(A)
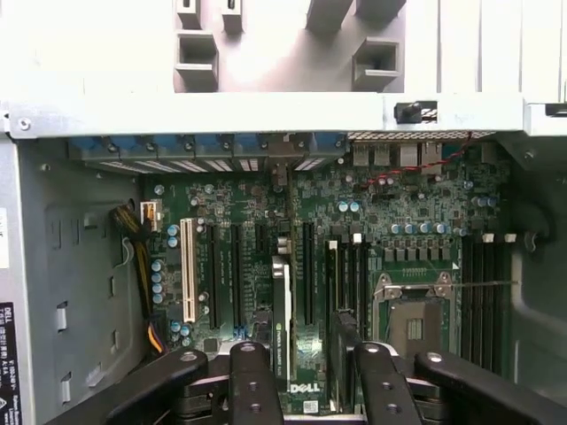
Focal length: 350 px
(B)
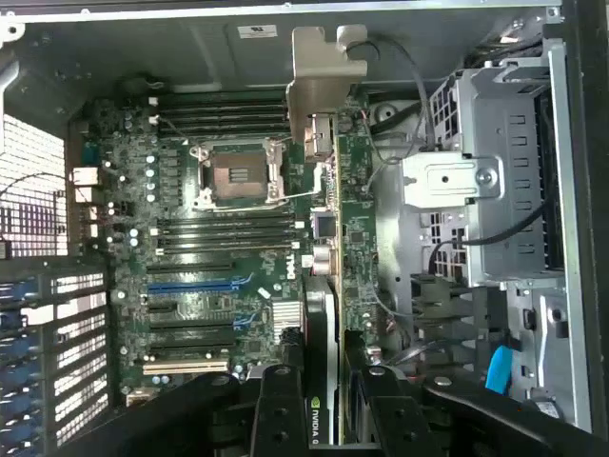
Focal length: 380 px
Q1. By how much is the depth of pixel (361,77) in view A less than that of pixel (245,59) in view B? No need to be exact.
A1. 5 centimeters

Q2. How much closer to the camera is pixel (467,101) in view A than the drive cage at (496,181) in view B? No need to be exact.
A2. 18 centimeters

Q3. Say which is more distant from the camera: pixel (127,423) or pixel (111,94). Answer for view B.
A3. Pixel (111,94)

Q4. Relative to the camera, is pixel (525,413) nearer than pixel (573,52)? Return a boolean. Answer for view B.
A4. True

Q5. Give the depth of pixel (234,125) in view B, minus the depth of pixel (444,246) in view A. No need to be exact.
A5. 9 centimeters

